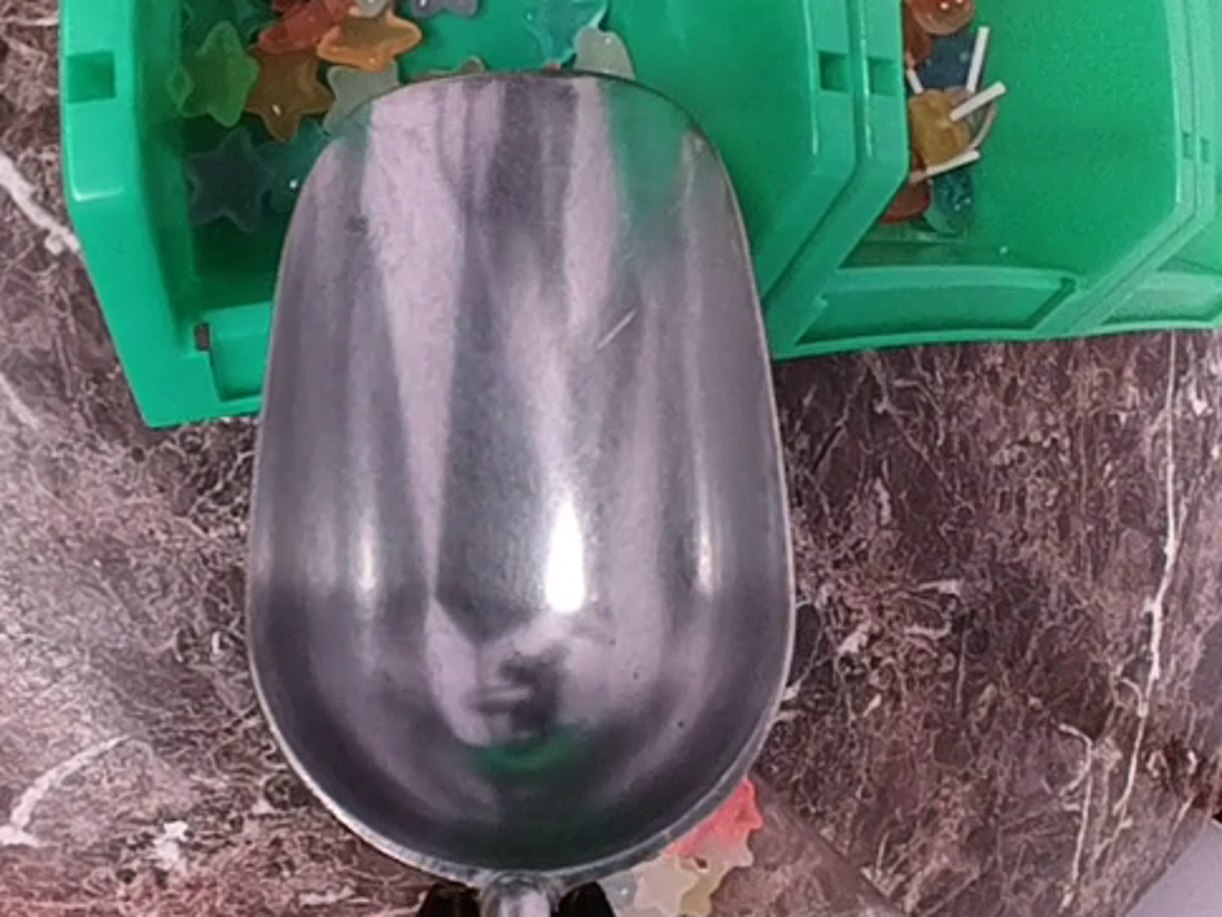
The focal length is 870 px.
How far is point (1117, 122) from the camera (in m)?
0.17
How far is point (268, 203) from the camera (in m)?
0.17
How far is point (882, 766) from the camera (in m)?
0.29
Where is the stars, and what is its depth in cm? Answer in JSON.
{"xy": [359, 1], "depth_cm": 16.3}
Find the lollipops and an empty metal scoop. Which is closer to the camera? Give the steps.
Lollipops: at (937, 49), depth ≈ 20.2 cm
Empty metal scoop: at (511, 506), depth ≈ 9.4 cm
Compare the depths: 9.4 < 20.2
Answer: empty metal scoop
